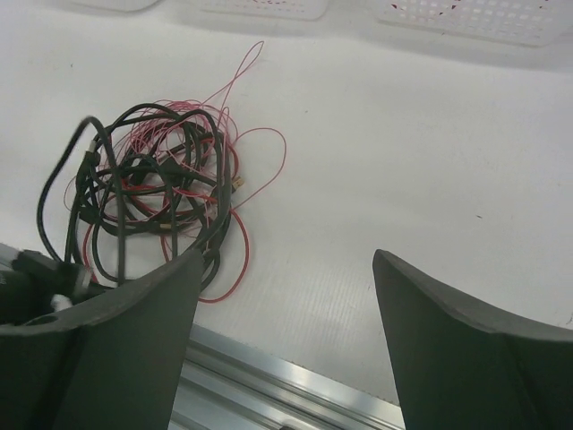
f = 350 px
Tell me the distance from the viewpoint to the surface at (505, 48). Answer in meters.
0.372 meters

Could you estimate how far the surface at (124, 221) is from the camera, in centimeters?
39.2 centimeters

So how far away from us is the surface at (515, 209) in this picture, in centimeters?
31.9 centimeters

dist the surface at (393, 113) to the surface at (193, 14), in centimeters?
33.0 centimeters

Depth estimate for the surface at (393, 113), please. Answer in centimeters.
37.8 centimeters

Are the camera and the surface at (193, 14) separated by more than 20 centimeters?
yes

